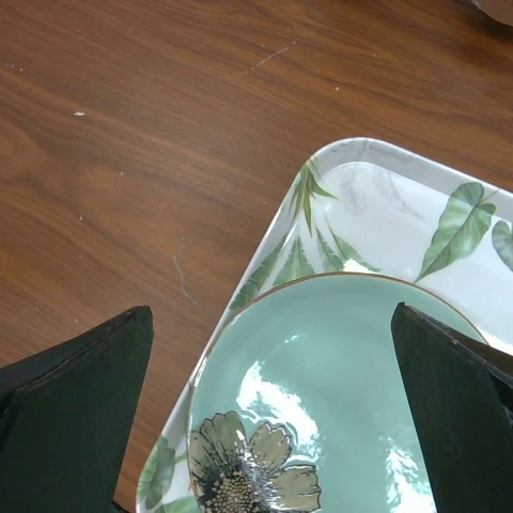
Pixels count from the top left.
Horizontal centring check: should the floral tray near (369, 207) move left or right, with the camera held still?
left
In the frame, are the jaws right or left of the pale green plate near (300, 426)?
left
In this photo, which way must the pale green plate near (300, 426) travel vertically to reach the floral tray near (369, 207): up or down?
up
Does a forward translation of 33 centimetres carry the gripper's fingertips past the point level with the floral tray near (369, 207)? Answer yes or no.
yes
